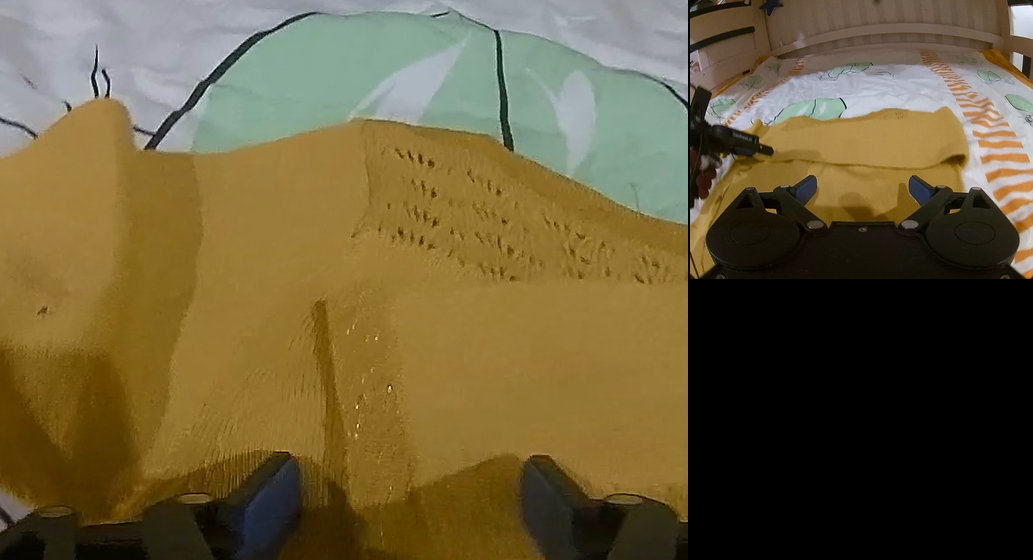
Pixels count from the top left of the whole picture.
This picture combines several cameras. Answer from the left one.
From where the picture was taken, the mustard-yellow knitted sweater located at (506,368) is about 158 millimeters away.
Measured from the camera, the surface at (334,331) is 163 millimeters away.
The surface at (525,391) has a depth from the camera of 153 millimeters.
The vector from the mustard-yellow knitted sweater located at (506,368) to the surface at (226,20) has a length of 195 millimeters.
Of the surface at (603,128) and the surface at (64,311), the one sitting further away is the surface at (603,128).
From where the picture was taken, the surface at (215,382) is about 151 millimeters away.
From the viewpoint of this photo, the surface at (480,486) is 135 millimeters away.
The camera sees the surface at (226,20) at a depth of 261 millimeters.
